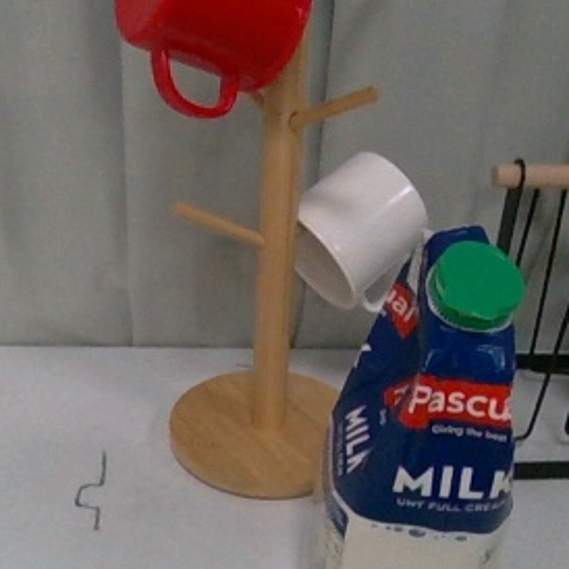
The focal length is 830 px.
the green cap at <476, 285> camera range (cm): 28
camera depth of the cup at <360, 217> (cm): 47
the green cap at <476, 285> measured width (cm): 3
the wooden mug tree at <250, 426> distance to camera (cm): 54
